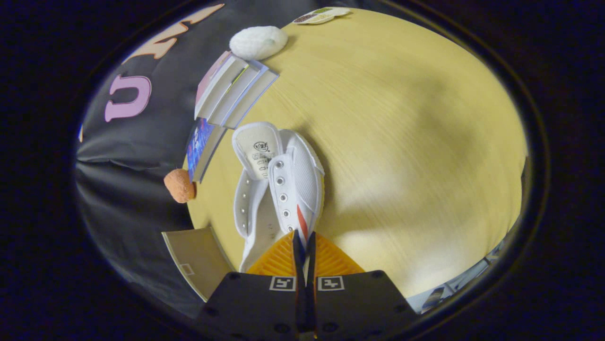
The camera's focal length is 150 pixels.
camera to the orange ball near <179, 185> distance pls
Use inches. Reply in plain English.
I'd say 16.8 in.

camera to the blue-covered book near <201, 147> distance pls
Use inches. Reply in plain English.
I'd say 14.1 in.

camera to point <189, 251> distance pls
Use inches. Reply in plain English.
I'd say 10.9 in.

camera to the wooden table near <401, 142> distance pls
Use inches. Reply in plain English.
I'd say 5.5 in.

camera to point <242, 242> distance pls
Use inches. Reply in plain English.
I'd say 12.2 in.

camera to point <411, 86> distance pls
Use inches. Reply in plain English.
I'd say 4.7 in.

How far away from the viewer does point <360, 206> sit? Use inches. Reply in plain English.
The depth is 6.7 in.

